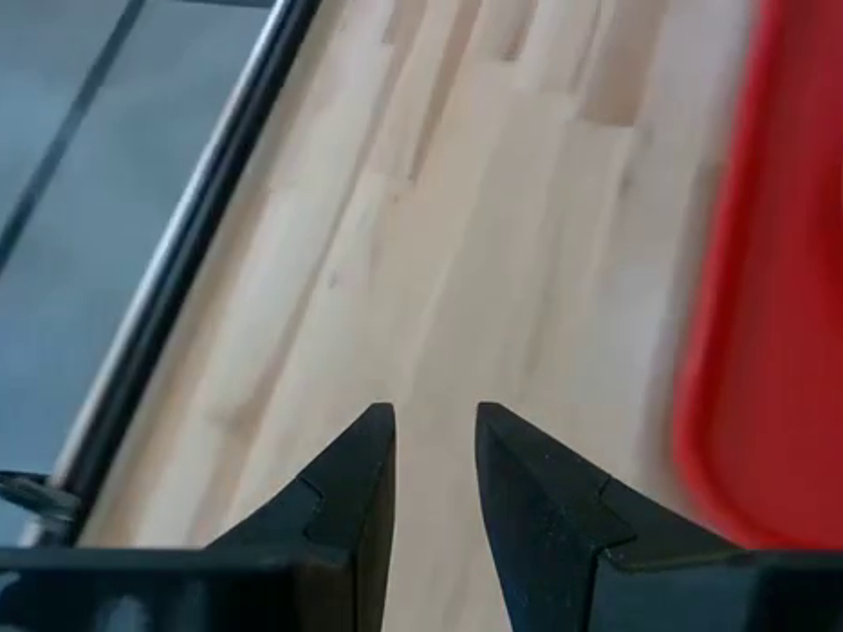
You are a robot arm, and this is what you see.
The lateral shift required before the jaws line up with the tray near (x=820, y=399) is 8.8 inches right.
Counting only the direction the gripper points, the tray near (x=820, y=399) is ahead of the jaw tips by 7.4 inches.
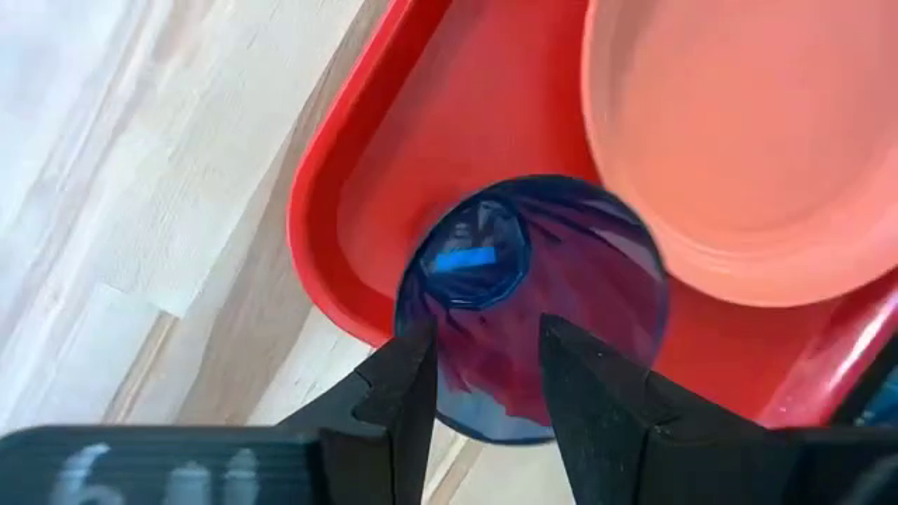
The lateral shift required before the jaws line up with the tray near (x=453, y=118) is 0.4 inches left.
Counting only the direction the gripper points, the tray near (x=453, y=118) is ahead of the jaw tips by 6.0 inches.
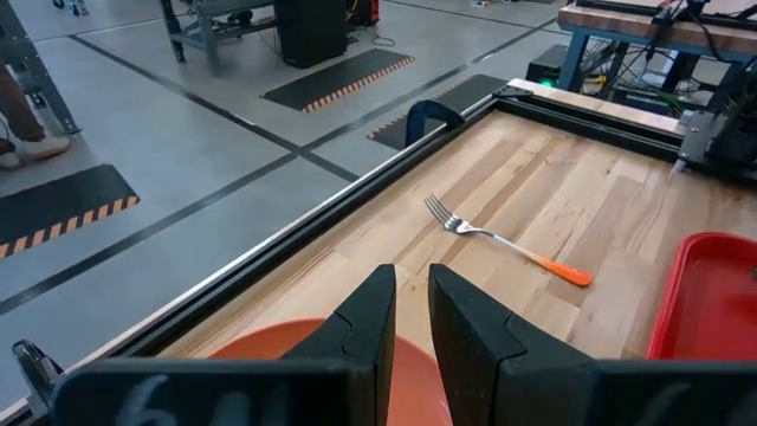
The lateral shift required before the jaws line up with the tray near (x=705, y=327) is 11.9 inches right.
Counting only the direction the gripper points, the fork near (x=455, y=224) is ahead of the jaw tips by 13.7 inches.
